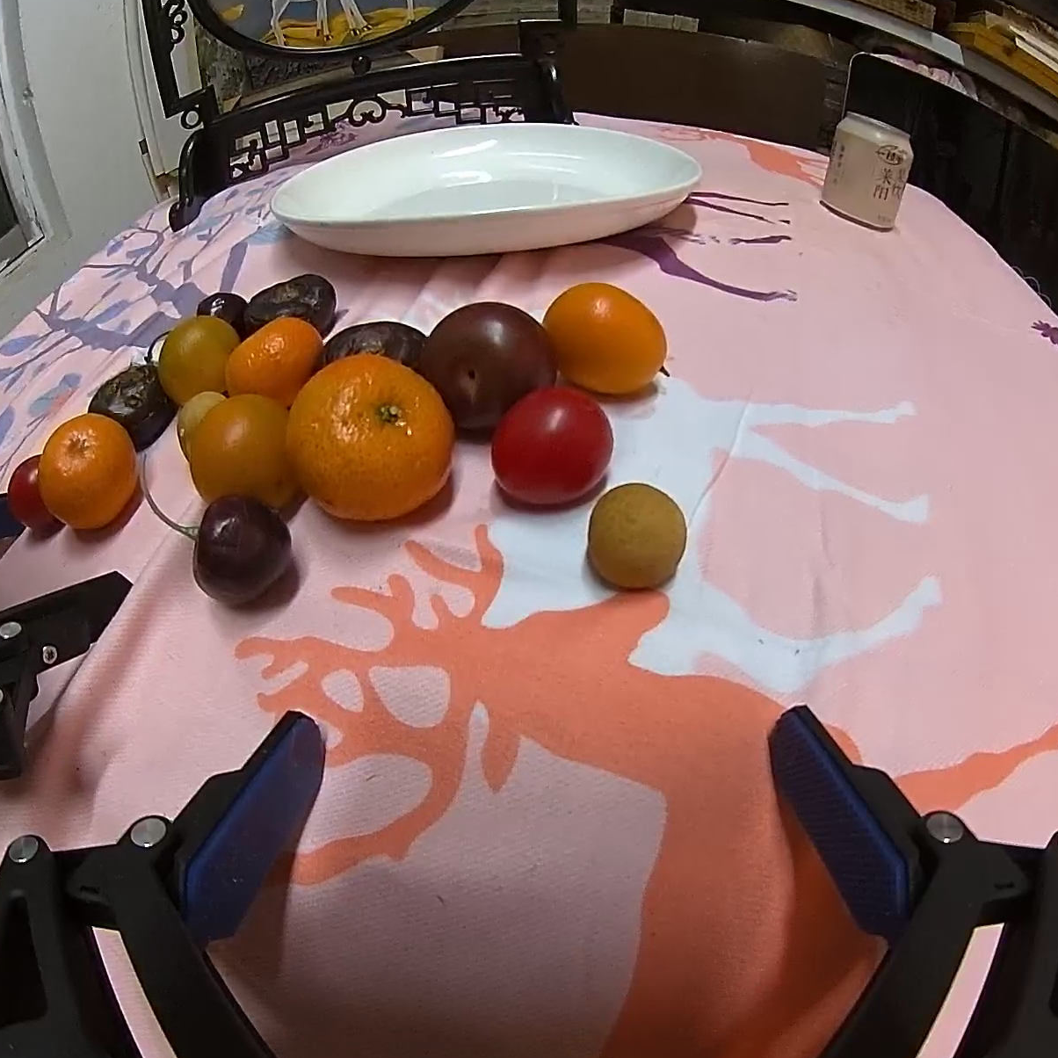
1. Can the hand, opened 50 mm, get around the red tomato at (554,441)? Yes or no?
Yes
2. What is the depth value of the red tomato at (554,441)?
12.9 cm
